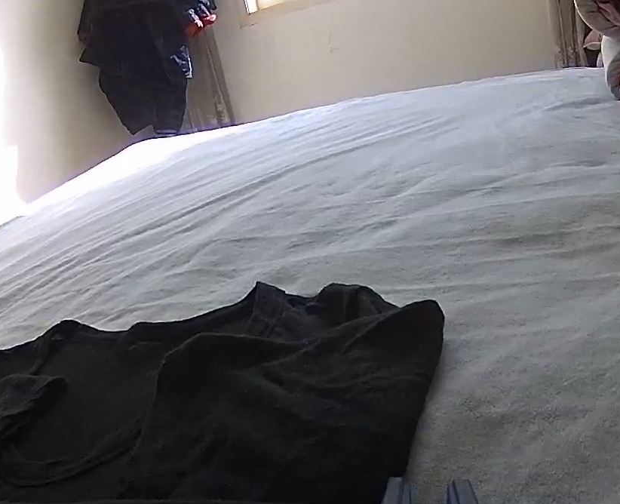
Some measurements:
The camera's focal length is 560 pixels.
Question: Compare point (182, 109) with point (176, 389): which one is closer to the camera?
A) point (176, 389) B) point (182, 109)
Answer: A)

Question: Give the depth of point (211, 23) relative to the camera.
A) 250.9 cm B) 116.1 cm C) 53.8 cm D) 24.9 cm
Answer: A)

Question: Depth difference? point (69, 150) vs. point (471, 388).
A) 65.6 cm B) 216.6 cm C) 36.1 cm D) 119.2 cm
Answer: B)

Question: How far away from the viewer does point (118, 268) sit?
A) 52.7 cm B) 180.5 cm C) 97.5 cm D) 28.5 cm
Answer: A)

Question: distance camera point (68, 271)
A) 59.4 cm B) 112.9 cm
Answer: A)

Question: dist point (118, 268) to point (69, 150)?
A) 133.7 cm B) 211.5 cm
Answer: B)

